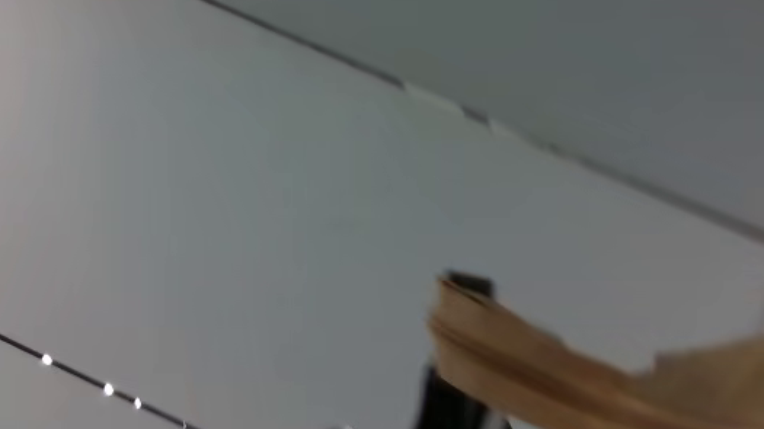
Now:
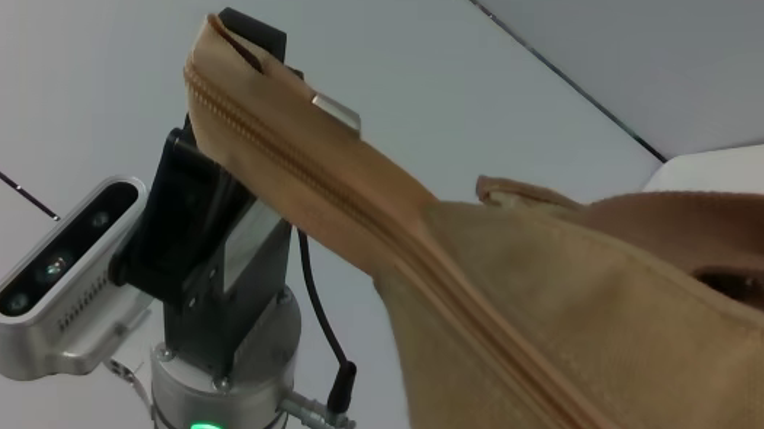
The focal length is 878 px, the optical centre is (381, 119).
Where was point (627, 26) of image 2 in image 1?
[706, 131]
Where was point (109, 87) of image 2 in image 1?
[253, 315]
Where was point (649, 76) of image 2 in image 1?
[744, 169]
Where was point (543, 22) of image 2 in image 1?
[626, 146]
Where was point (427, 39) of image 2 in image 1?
[524, 191]
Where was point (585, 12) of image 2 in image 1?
[662, 128]
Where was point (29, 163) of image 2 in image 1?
[201, 405]
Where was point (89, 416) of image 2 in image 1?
out of view
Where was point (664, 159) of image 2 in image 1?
out of view
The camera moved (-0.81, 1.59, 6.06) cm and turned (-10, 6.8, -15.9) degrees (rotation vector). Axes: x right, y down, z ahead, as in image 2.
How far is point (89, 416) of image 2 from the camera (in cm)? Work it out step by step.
Same point in image 1: out of view, so can't triangulate
Estimated depth ≈ 75.4 cm
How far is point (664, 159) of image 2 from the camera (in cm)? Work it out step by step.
Same point in image 1: out of view, so can't triangulate
Estimated depth ≈ 86.9 cm
